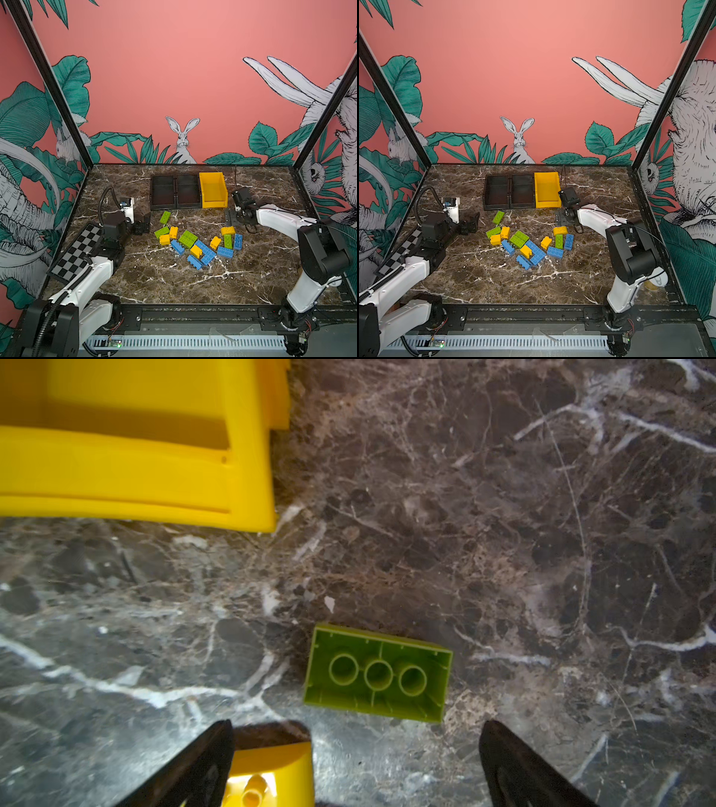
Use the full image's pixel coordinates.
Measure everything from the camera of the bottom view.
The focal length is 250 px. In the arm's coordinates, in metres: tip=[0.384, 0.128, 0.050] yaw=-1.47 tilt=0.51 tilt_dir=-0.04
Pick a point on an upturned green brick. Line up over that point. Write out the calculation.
Upturned green brick: at (377, 673)
Spot straight below the gripper: (348, 714)
Offset right in the image ~ 0.014 m
Offset up in the image ~ 0.015 m
Image right, in the arm's axes = (cos(yaw), sin(yaw)) = (cos(-1.47), sin(-1.47)) = (0.101, -0.995)
Image up, in the arm's axes = (-sin(yaw), cos(yaw)) = (0.995, 0.101)
Move = offset right * image right + offset up * image up = 0.014 * (0.101, -0.995) + 0.015 * (0.995, 0.101) = (0.016, -0.012) m
Target = tip + move = (0.384, 0.128) + (0.016, -0.012) = (0.400, 0.116) m
Length of the move = sqrt(0.016**2 + (-0.012)**2) = 0.02000 m
Lined up already (within 0.02 m)? 0.02000 >= 0.02, so no
